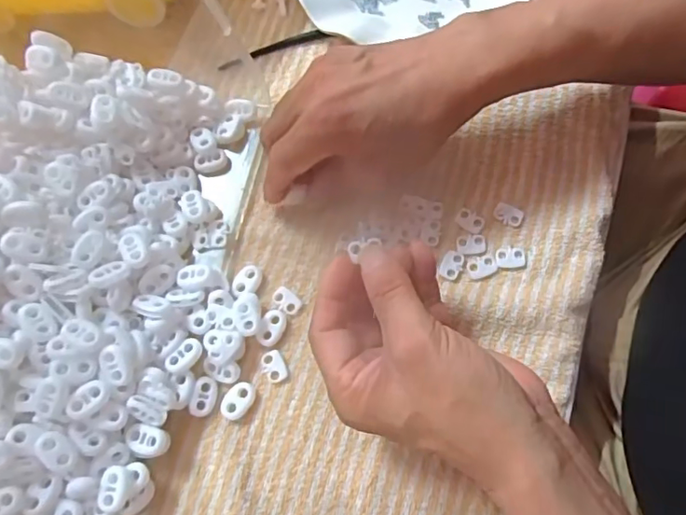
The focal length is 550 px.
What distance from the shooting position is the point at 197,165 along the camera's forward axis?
36.5 centimetres

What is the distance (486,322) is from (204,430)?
177mm

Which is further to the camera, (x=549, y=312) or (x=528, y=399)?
(x=549, y=312)

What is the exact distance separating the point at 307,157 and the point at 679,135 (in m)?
0.31

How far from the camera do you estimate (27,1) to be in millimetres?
393

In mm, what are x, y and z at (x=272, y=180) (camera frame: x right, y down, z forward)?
(-41, -45, 324)

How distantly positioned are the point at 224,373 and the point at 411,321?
5.18 inches

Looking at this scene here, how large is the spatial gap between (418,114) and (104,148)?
0.19 m

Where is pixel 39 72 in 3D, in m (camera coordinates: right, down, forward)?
(-0.180, -0.110, 0.335)

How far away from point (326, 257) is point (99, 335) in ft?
0.45

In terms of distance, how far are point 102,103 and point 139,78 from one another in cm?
3.1

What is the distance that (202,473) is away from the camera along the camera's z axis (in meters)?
0.32

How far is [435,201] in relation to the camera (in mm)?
354

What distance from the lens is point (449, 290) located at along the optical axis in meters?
0.33

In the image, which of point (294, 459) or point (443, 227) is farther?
point (443, 227)

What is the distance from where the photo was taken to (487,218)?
347 millimetres

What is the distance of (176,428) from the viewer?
317 mm

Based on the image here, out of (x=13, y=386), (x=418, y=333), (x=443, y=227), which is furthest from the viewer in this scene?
(x=443, y=227)

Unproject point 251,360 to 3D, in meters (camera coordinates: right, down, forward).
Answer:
(-0.055, 0.062, 0.332)

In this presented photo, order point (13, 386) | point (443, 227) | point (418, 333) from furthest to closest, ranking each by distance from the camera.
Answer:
point (443, 227), point (13, 386), point (418, 333)

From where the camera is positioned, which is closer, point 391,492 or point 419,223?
point 391,492

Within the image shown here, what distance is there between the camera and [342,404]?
0.876 feet

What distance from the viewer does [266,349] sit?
33.0 cm
